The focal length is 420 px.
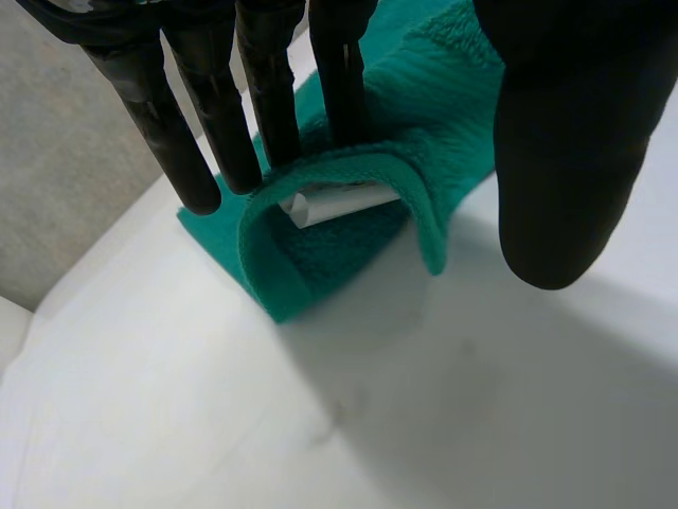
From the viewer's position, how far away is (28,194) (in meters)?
0.55

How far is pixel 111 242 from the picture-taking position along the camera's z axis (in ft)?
1.76

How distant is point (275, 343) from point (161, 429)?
2.87 inches

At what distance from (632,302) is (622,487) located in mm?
47

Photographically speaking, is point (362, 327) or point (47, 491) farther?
point (47, 491)

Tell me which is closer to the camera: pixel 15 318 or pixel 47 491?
pixel 47 491

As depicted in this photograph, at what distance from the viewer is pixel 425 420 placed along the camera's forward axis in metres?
0.12

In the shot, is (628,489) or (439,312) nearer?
(628,489)

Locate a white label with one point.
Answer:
(337, 203)

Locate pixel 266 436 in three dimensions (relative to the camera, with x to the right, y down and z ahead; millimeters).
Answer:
(-28, 67, 156)

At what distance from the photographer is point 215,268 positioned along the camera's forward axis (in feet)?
0.91

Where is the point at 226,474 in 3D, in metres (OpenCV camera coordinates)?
(-0.043, 0.081, 0.155)

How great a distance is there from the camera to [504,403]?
0.11m

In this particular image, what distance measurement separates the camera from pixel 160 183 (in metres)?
0.58

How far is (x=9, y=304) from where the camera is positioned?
1.832 feet

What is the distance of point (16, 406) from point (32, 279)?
1.007 ft

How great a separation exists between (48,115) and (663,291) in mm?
660

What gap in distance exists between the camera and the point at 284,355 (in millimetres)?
180
